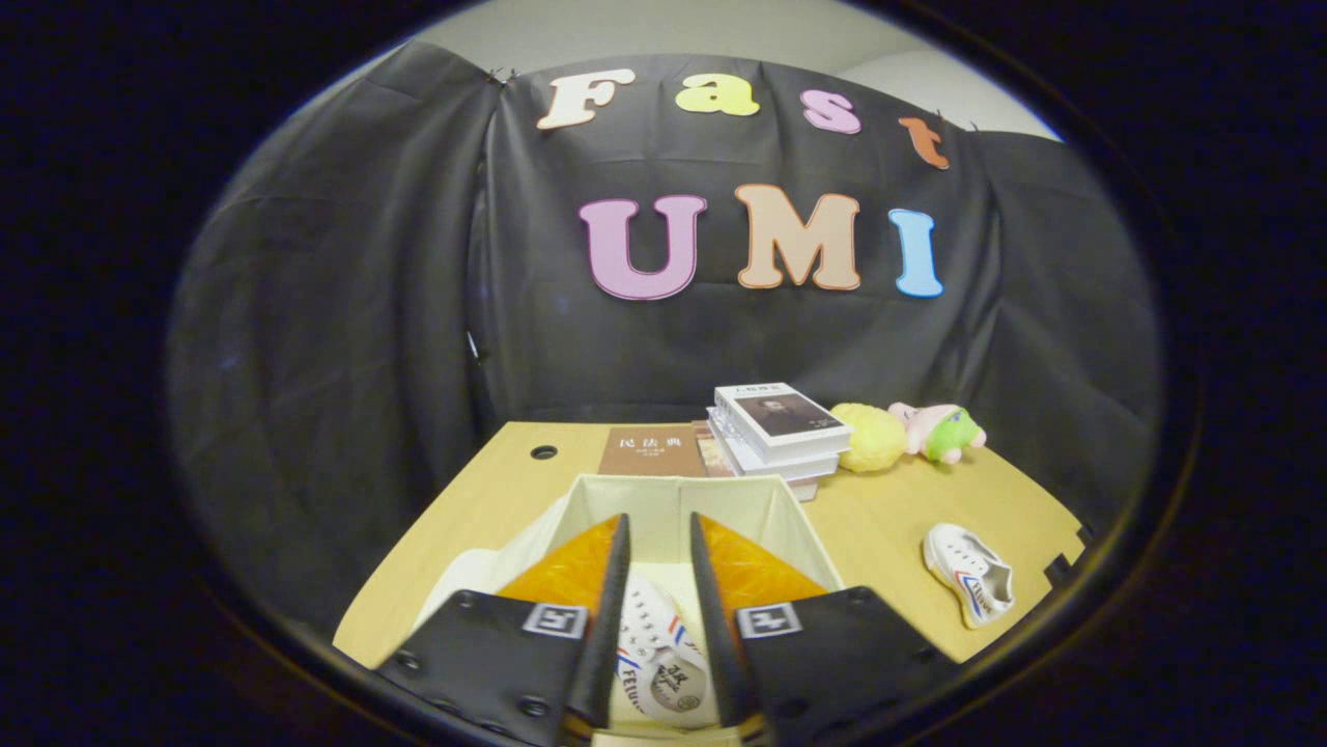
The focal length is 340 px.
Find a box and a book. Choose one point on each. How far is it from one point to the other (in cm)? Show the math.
Box: at (753, 504), depth: about 30.9 cm
Book: at (647, 449), depth: about 61.5 cm
Difference in the image plane: about 12.2 cm
Depth difference = 61.5 - 30.9 = 30.6 cm
Distance = sqrt(difference in the image plane^2 + depth difference^2) = sqrt(12.2^2 + 30.6^2) = 32.9 cm
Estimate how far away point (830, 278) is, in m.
0.741
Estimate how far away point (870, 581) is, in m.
0.298
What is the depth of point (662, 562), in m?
0.340
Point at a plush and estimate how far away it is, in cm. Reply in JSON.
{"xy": [877, 442], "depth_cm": 50.2}
